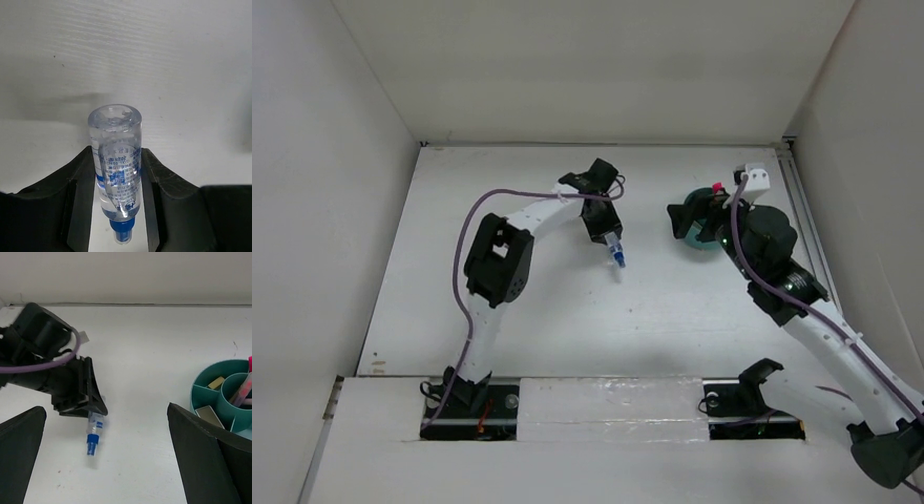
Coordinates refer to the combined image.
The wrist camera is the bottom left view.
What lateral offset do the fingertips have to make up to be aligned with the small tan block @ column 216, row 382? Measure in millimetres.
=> 196 right
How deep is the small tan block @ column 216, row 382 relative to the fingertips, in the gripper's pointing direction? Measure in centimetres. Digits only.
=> 17
